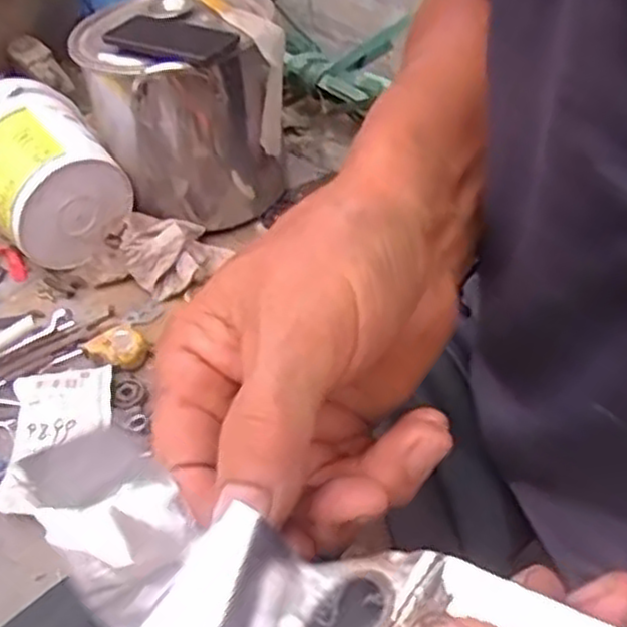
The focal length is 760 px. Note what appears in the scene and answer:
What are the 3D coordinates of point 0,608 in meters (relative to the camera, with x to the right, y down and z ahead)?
(-0.314, 0.296, 0.730)

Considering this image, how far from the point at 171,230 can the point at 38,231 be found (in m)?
0.173

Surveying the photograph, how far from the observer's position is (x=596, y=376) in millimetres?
229

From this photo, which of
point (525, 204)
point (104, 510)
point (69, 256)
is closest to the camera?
point (104, 510)

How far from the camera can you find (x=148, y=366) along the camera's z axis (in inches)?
37.59

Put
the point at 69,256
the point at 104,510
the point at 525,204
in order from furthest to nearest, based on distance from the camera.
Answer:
the point at 69,256, the point at 525,204, the point at 104,510

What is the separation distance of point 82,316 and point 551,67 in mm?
890

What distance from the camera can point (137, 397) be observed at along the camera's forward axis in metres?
0.893

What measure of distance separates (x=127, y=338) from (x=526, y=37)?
2.552 ft

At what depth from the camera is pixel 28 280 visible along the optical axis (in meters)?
1.086

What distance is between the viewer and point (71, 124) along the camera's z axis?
1.062m

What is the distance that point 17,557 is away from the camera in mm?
760

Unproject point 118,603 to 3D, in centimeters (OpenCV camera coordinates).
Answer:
(-4.4, 6.5, 16.4)

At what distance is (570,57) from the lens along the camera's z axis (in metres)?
0.198

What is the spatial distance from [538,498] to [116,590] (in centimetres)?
16.3

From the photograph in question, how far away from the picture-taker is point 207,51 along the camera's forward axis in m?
0.905

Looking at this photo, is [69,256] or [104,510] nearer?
[104,510]

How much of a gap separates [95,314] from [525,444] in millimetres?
836

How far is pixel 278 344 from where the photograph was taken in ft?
0.635

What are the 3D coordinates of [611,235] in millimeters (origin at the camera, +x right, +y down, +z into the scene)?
(76, -19, 202)

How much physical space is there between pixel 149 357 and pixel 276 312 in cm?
79.5
